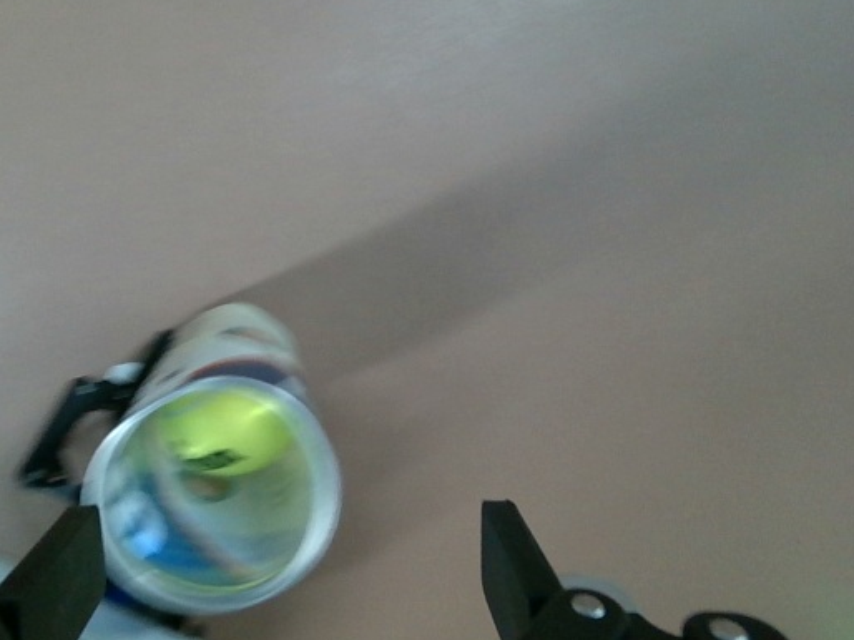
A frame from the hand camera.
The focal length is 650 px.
To grab the yellow-green tennis ball, do I steer left or right? Left.
How far forward must the end effector still travel before its fingertips draw level with the yellow-green tennis ball? Use m. Round it. 0.11 m.
